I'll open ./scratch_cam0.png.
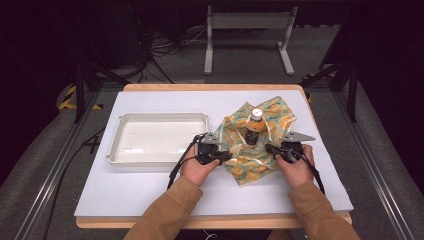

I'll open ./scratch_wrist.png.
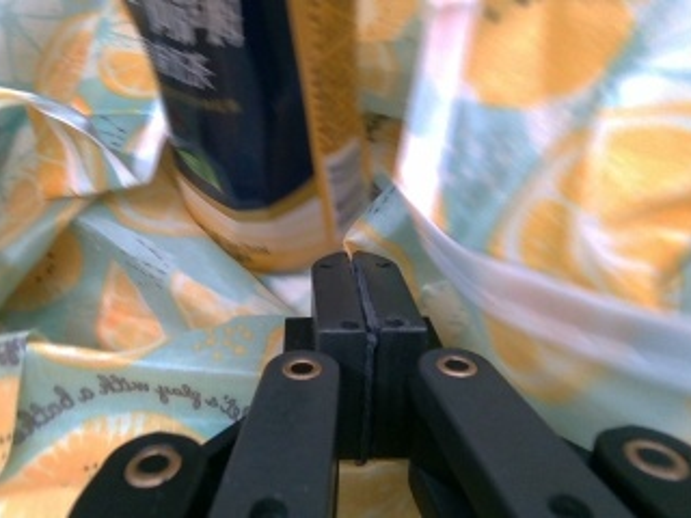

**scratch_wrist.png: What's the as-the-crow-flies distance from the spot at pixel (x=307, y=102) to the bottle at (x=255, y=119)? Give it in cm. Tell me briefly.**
Roughly 1.2 centimeters.

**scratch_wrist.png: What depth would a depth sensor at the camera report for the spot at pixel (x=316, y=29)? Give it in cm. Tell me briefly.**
Estimated at 9.2 centimeters.

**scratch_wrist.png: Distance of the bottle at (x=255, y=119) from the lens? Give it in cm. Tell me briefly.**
I'd estimate 10.1 centimeters.

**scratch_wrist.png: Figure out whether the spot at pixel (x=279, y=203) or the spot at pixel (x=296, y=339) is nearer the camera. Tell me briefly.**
Closer: the spot at pixel (x=296, y=339)

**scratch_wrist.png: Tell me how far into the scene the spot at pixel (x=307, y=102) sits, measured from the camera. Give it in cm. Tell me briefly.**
10.2 centimeters, roughly.

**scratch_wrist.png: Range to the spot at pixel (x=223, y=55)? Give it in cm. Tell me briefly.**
The camera is 8.9 centimeters from the spot at pixel (x=223, y=55).

